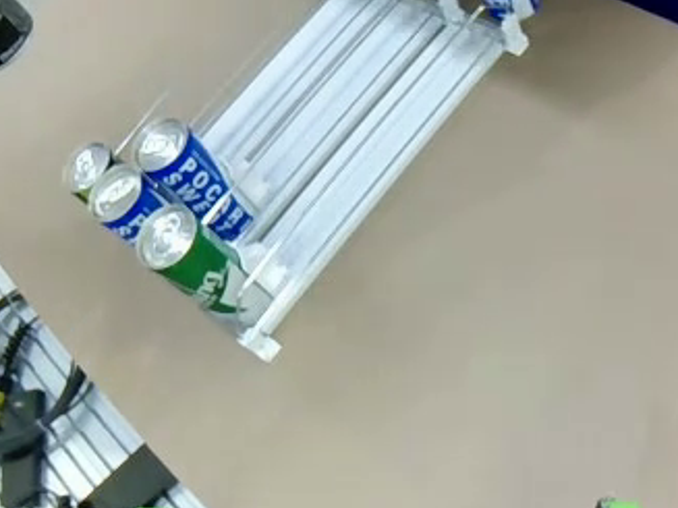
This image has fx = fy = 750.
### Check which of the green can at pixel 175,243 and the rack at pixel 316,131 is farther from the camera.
the rack

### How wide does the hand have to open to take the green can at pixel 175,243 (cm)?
approx. 4.6 cm

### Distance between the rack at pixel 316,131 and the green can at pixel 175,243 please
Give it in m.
approx. 0.230 m

